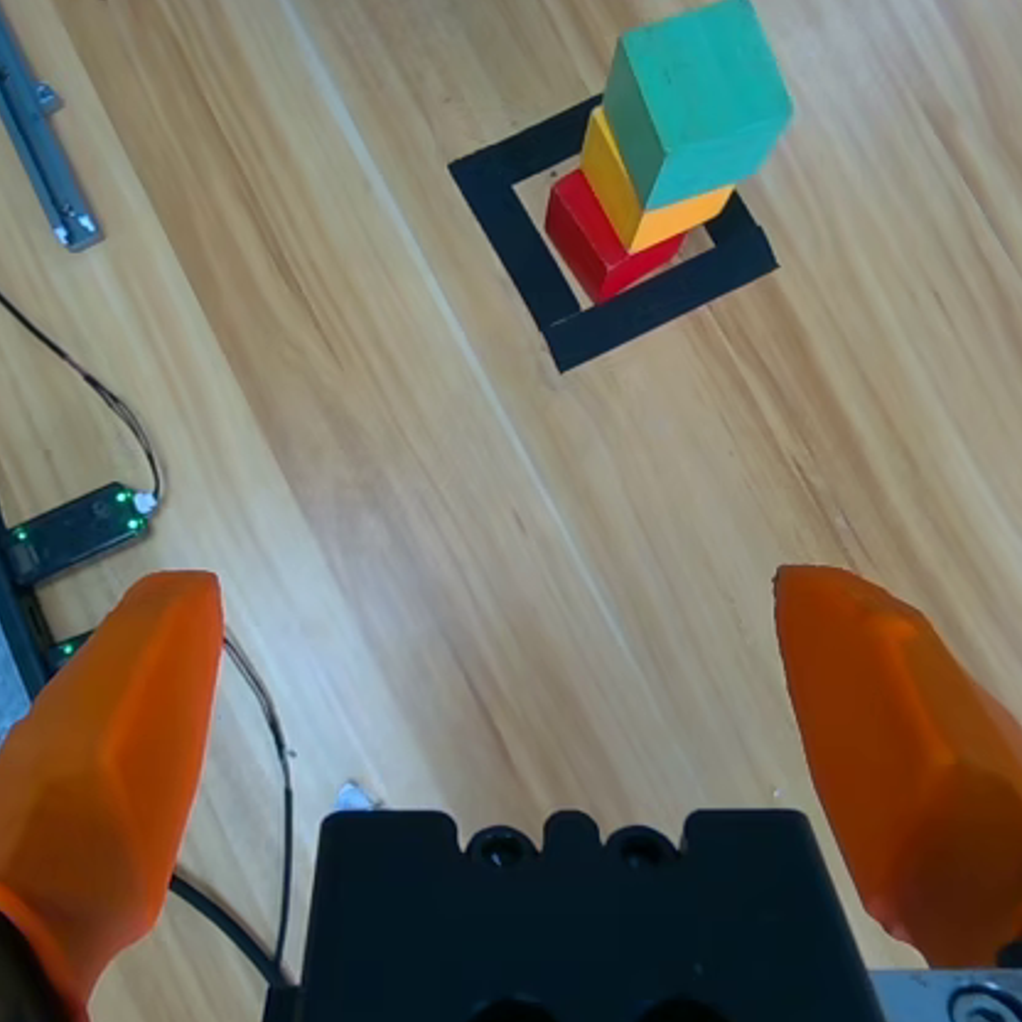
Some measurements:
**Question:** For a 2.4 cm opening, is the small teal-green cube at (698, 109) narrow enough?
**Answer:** No.

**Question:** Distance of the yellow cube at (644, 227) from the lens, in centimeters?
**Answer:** 33.1

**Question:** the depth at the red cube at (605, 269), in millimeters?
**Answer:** 363

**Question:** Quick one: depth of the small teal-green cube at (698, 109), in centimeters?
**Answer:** 27.9

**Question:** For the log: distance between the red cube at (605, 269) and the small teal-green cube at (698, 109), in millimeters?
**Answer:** 88

